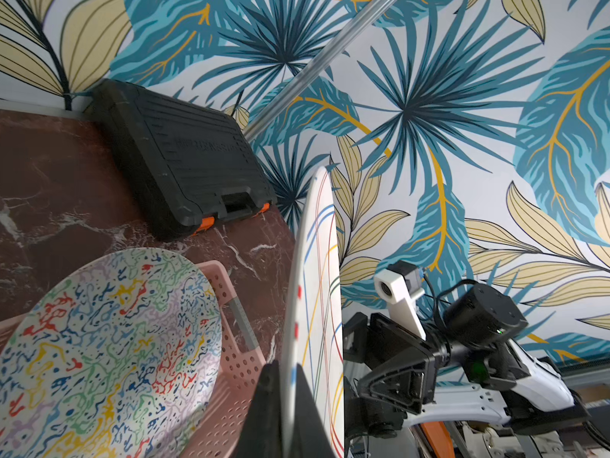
Prompt: Let me know the depth of pixel (218, 308). A rough figure will do.
Response: 39 cm

Prompt: What's the spatial distance between pixel (300, 442) and pixel (495, 315)? A rough figure will do.
Response: 35 cm

Prompt: How far is pixel (281, 200) beyond pixel (456, 392) as seen from the camera? A rough figure will do.
Response: 37 cm

Prompt: depth from camera for pixel (92, 268)
A rough figure will do.
Response: 24 cm

Prompt: Would you say pixel (300, 442) is behind pixel (495, 315), depth-wise, from the camera's view?
Response: no

Prompt: Has pixel (18, 131) got more than 68 cm of space between it and the camera?
Response: no

